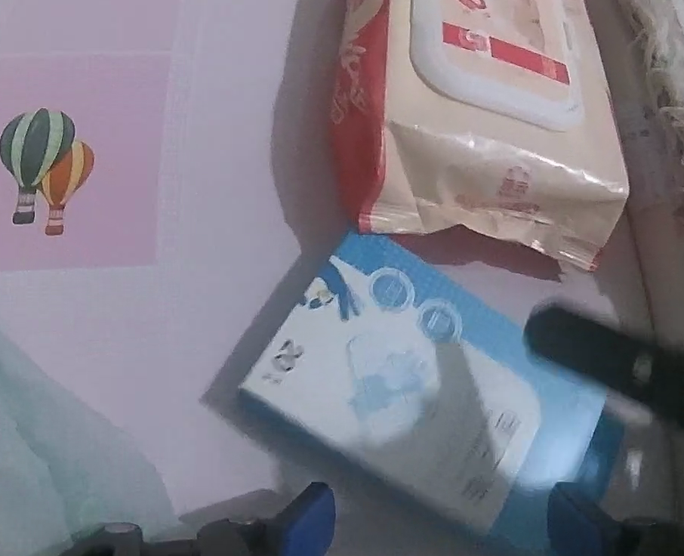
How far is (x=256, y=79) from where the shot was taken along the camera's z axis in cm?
22.0

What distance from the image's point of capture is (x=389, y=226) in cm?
18.3

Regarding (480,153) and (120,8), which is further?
(120,8)

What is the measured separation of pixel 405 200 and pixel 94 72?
0.438 ft

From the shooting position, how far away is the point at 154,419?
16.0cm

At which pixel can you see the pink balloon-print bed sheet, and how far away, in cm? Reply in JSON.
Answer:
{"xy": [59, 73], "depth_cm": 19.3}

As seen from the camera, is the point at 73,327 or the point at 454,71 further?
the point at 454,71

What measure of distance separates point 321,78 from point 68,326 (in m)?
0.140

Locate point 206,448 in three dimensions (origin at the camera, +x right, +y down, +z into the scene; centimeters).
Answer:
(-4.2, 4.9, 16.1)

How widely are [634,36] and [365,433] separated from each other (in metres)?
0.231

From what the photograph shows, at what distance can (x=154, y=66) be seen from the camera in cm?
20.8

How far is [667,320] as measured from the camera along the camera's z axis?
8.66 inches

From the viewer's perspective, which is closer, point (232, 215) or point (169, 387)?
point (169, 387)

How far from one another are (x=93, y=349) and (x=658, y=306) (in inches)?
8.99

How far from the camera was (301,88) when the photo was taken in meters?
0.225

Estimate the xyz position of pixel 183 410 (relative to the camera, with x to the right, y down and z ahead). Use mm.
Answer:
(-49, 38, 164)

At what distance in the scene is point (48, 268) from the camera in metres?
0.166

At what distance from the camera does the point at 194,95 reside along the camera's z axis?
0.208 meters
